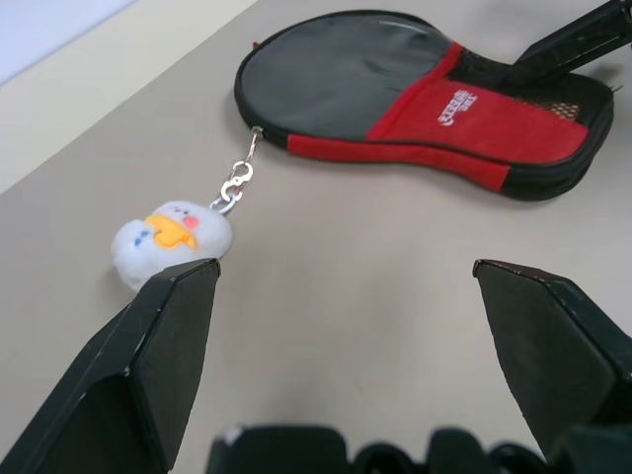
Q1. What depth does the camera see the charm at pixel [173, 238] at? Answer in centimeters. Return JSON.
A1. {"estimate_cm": 21.1}

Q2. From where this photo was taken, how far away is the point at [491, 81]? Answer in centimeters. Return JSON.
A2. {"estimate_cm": 28.9}

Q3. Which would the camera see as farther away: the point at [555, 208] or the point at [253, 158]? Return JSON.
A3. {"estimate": "point at [253, 158]"}

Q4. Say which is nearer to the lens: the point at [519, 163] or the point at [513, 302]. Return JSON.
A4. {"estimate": "point at [513, 302]"}

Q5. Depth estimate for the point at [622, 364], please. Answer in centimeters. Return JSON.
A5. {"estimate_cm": 5.8}

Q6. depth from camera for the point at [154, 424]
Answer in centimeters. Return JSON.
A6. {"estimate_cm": 6.3}

